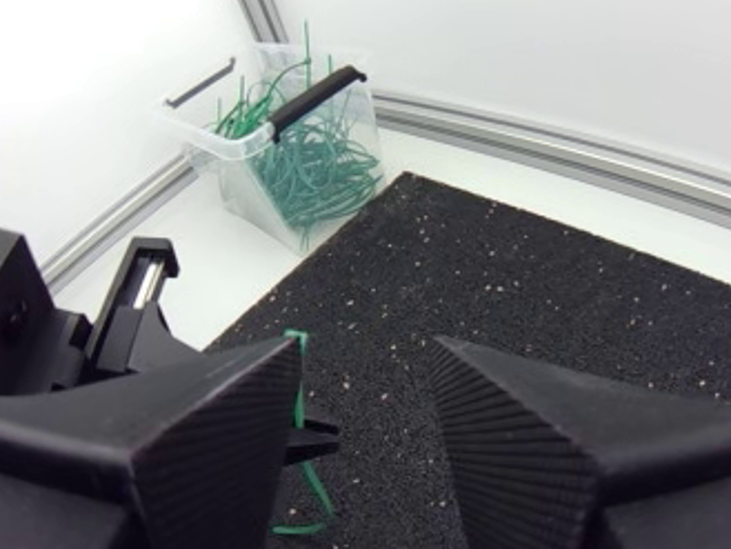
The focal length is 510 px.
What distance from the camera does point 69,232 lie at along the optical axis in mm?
711

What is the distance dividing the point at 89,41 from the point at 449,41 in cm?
52.4

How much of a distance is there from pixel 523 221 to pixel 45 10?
69.9cm

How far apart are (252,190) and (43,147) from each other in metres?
0.397

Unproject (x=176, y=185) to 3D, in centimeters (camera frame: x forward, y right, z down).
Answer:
(77.7, -31.0, -14.0)

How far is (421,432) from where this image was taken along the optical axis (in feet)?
1.221

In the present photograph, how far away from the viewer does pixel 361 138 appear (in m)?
0.547

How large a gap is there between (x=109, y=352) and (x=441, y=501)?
253 millimetres

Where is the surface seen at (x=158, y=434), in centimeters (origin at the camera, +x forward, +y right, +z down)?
(4.5, -2.0, 1.6)

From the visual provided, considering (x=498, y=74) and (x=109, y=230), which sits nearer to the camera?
(x=498, y=74)

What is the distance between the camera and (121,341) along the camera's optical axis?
172 millimetres

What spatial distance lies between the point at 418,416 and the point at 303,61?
42.7cm

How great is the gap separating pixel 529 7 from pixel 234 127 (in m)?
0.384

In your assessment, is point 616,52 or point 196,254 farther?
point 196,254

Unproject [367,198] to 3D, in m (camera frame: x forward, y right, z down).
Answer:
(0.588, 0.003, -0.088)

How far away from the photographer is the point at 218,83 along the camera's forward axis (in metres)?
0.657

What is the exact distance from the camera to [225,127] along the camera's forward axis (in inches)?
24.72

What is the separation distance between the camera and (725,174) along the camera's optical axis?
1.332 ft

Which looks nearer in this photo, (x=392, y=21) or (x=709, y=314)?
(x=709, y=314)

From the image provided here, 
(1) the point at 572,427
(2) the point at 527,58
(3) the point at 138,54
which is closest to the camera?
(1) the point at 572,427

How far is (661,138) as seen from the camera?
1.485 ft

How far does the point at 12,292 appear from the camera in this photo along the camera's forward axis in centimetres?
13.0

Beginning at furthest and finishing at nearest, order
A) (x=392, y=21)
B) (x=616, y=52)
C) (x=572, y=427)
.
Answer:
(x=392, y=21) > (x=616, y=52) > (x=572, y=427)
